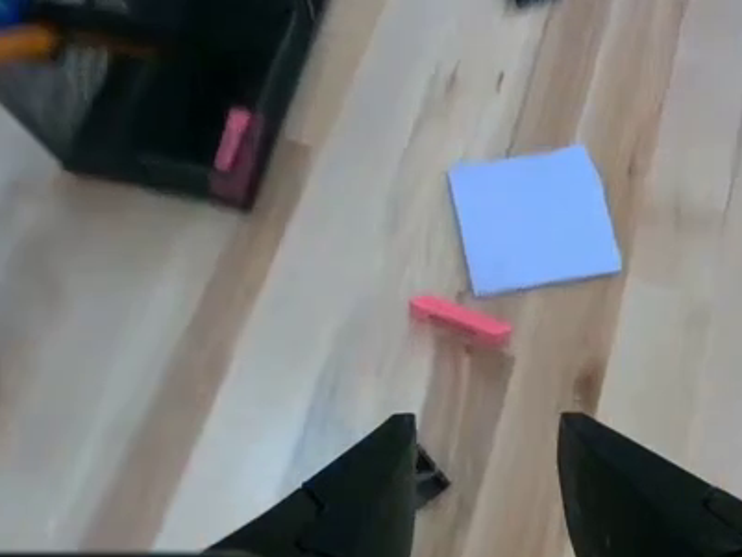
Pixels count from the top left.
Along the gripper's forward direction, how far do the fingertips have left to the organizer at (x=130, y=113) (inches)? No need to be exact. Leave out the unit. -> 9
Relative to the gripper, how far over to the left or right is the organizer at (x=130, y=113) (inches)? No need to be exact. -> left by 7
